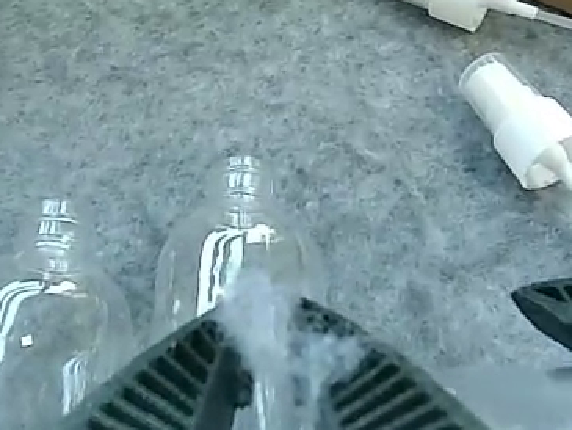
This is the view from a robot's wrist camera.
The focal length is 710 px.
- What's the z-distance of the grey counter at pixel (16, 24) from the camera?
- 24.3 centimetres
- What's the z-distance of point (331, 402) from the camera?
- 10.3 centimetres
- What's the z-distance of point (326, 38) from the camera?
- 24.2 centimetres
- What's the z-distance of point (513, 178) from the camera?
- 21.2 centimetres
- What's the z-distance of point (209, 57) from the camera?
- 23.6 centimetres
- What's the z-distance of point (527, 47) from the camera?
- 24.1 centimetres
